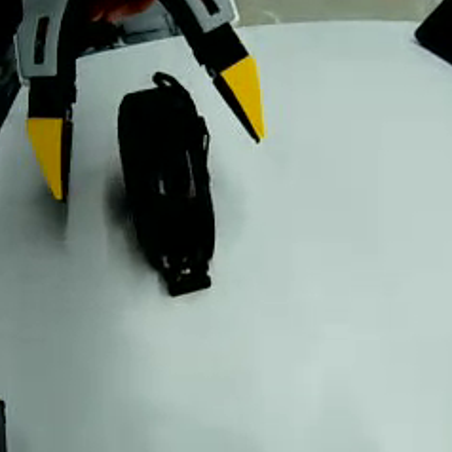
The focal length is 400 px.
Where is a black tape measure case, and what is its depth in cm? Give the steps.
Position in the image: (164, 133)
Edge pixels: (125, 189), (208, 178)
Apparent size = √((208 − 125)² + (189 − 178)²) = 84 px
Actual size ≈ 4.9 cm
Depth = focal length × actual size ÷ apparent size = 400 × 4.9 ÷ 84 = 23.3 cm
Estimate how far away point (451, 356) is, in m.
0.179
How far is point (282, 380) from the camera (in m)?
0.182
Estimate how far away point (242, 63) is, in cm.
21.6
